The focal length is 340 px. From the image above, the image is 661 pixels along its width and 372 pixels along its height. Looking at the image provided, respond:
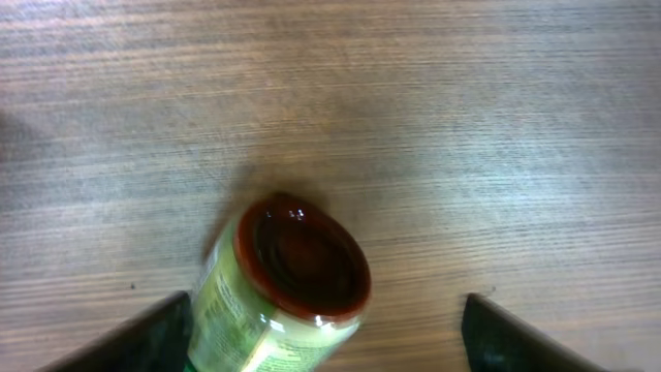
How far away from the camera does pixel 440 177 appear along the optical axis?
16.1 centimetres

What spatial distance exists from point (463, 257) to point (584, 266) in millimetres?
87

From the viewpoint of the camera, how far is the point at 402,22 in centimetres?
11.9

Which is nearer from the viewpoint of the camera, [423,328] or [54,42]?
[54,42]

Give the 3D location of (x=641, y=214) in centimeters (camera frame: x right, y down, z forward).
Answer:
(17.8, 1.7, 18.8)

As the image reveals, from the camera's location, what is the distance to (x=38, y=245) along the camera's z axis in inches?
6.45

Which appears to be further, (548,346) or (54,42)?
(54,42)

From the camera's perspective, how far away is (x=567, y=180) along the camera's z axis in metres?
0.168

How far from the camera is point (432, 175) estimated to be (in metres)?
0.159

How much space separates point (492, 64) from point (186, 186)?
0.454ft

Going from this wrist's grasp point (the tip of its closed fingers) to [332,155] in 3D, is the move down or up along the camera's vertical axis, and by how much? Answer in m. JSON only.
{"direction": "up", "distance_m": 0.048}

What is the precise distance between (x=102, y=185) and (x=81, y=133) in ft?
0.084

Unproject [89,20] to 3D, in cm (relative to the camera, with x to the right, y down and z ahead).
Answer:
(-7.9, -5.5, 11.0)

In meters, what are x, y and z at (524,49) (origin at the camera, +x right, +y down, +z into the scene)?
(0.076, -0.052, 0.128)

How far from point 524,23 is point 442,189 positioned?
3.02 inches

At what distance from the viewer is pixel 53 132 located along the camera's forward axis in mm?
131

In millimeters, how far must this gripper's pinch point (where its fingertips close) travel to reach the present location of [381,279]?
114

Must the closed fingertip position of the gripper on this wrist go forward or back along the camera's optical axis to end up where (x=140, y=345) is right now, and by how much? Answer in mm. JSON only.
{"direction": "back", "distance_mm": 30}

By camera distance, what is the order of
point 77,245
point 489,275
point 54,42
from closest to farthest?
point 54,42 → point 77,245 → point 489,275

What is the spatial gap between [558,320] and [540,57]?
0.705 ft

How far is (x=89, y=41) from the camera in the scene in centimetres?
11.4

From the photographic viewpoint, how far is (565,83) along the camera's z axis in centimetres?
13.8

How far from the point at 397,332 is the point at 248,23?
0.717ft

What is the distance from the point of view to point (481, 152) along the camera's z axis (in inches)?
6.07

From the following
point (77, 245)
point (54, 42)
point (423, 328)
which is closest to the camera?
point (54, 42)

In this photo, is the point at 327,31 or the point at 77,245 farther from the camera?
the point at 77,245

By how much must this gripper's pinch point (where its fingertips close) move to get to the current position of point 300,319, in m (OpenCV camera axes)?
(-0.009, 0.011, 0.018)
